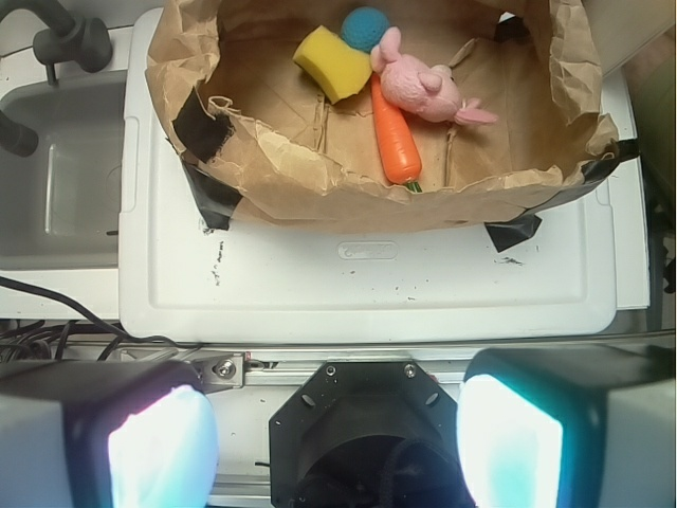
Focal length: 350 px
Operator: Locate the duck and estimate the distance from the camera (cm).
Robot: The camera can't see the duck from here.
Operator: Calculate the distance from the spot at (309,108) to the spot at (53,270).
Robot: Close to 26.8 cm.
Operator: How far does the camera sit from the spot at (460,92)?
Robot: Close to 27.8 cm.
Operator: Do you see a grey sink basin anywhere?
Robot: yes
